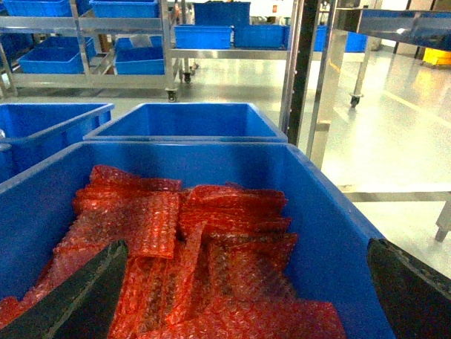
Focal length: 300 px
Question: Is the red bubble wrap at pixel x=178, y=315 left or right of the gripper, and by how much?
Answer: Something like 0.044 meters left.

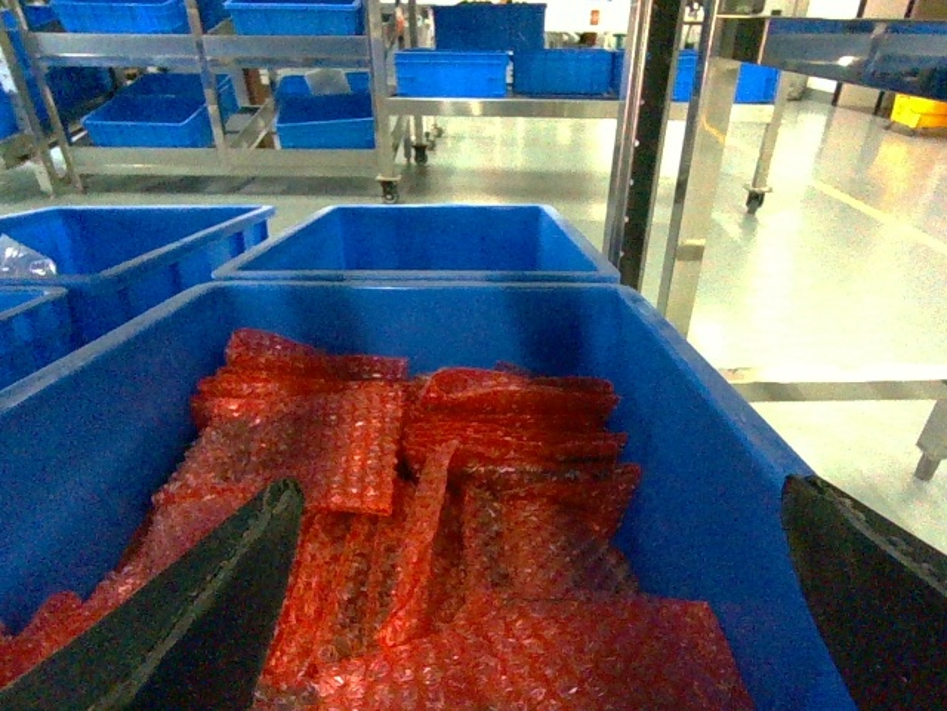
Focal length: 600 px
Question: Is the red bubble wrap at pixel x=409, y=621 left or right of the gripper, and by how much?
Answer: Something like 0.042 meters left.

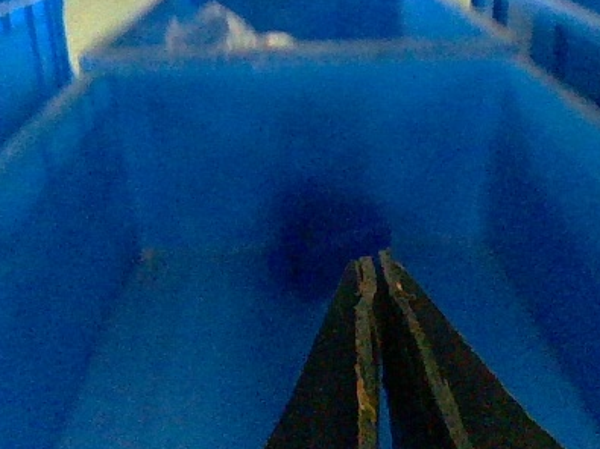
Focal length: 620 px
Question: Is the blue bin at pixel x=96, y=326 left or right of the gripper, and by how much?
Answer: Something like 0.151 meters left.

